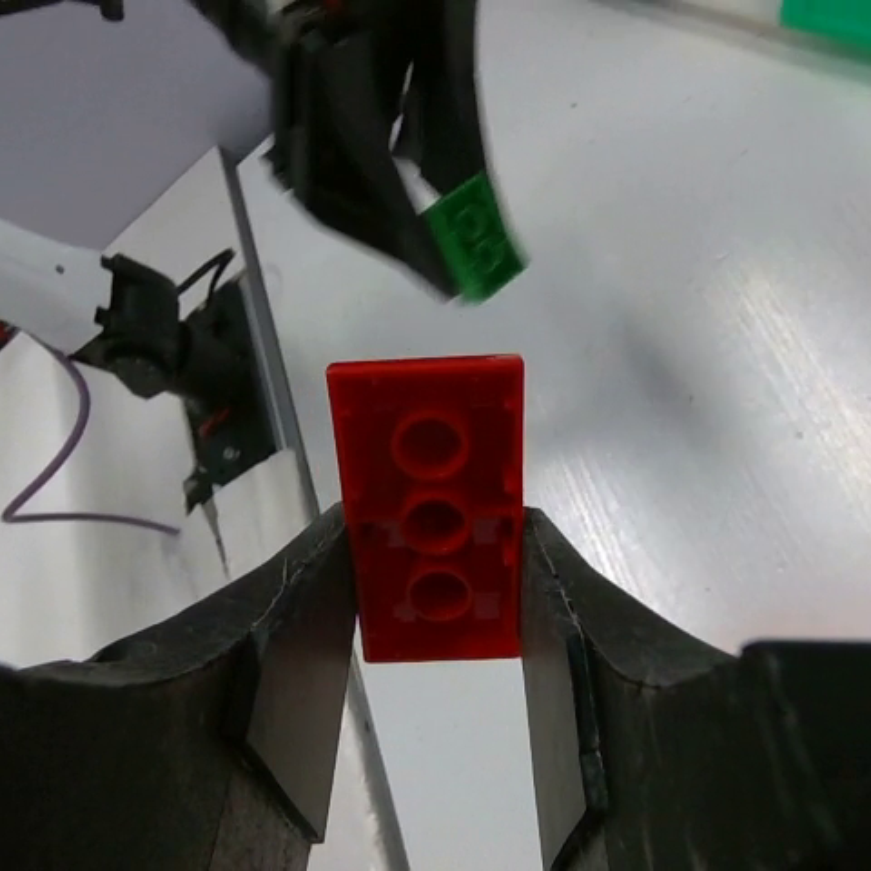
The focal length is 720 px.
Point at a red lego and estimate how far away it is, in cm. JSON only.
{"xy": [427, 430], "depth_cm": 12.1}
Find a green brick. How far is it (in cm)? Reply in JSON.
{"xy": [463, 218], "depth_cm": 31.2}
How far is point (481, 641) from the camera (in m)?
0.139
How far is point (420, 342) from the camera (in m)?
0.547
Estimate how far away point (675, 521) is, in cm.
40.5
